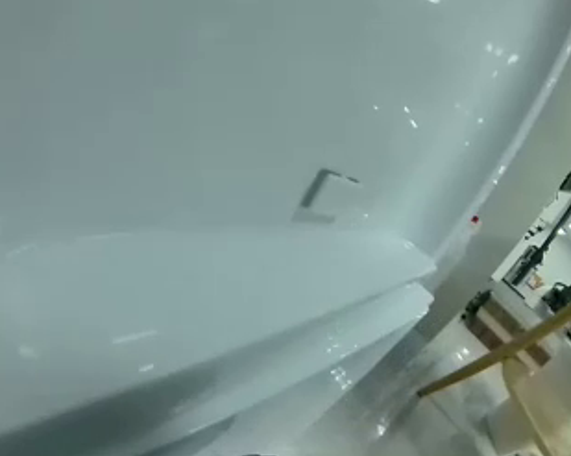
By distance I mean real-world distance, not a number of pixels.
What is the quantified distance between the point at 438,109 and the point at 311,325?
0.391ft

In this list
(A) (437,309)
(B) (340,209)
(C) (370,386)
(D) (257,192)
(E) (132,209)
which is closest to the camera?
(E) (132,209)

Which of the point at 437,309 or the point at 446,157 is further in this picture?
the point at 437,309

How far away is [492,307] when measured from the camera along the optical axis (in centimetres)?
165.1

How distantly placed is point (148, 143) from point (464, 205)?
19.4 centimetres

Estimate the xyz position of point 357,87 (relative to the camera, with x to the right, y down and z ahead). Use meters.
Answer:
(0.021, -0.043, 0.085)

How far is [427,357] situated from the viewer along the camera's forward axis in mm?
932

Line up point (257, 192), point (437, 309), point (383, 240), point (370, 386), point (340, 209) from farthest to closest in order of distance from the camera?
point (437, 309) → point (370, 386) → point (383, 240) → point (340, 209) → point (257, 192)

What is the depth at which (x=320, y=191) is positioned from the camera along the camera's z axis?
101mm

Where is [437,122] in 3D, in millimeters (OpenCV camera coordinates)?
(72, -54, 134)

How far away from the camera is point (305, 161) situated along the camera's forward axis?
3.47 inches

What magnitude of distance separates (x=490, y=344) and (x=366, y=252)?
6.189 ft

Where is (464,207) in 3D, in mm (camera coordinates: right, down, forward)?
(120, -19, 181)

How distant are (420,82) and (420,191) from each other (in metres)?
0.08

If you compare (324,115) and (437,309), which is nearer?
(324,115)

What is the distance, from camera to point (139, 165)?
52mm

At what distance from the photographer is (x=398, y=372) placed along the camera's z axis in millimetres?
758

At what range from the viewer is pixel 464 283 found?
1.04 m

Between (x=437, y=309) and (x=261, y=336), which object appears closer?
(x=261, y=336)

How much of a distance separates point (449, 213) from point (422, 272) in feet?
0.18

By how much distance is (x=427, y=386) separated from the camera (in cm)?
69.8

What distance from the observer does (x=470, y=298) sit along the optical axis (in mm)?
1031

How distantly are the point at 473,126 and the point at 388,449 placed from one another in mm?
649
